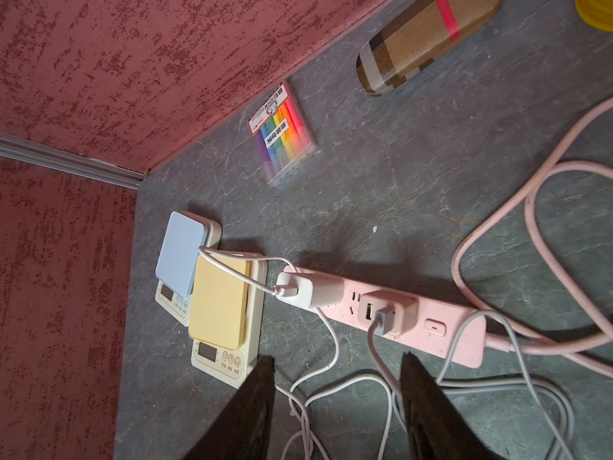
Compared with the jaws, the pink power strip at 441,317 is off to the right.
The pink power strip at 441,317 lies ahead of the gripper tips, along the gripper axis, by 11.0cm.
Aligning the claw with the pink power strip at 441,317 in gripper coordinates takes 9.5cm right and 8.3cm down.
